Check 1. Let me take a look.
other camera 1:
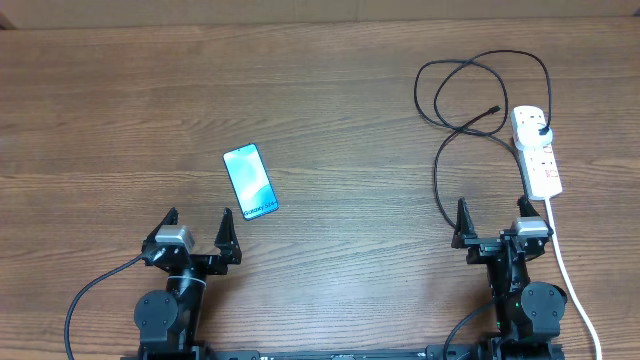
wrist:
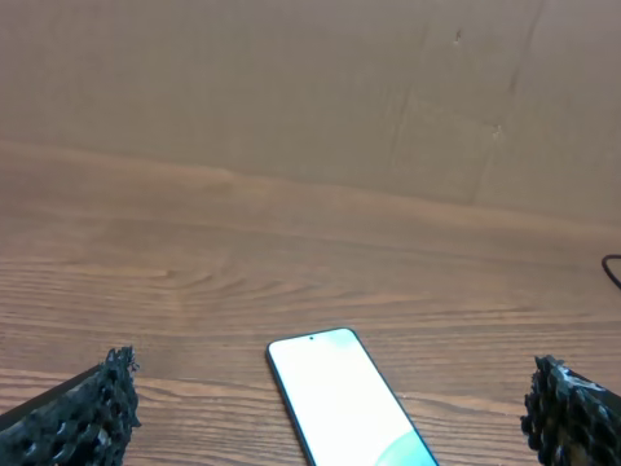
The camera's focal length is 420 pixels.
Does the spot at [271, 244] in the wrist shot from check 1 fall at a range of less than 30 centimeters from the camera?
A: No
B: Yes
A
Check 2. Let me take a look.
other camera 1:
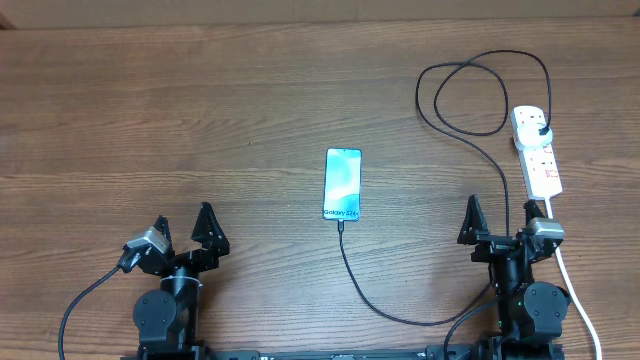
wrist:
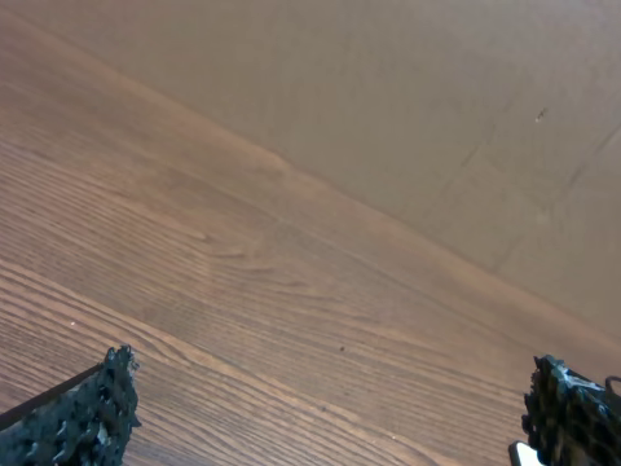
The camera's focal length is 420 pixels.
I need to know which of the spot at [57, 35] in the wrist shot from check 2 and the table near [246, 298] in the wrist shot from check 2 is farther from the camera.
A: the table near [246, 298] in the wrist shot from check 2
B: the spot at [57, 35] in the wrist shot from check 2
B
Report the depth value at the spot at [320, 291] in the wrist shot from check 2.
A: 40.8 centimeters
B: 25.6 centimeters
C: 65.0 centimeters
A
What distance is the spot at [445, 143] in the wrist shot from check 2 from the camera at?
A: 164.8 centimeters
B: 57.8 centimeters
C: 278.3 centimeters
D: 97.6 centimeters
B
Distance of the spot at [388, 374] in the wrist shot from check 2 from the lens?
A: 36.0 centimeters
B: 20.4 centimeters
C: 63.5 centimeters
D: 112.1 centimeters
A
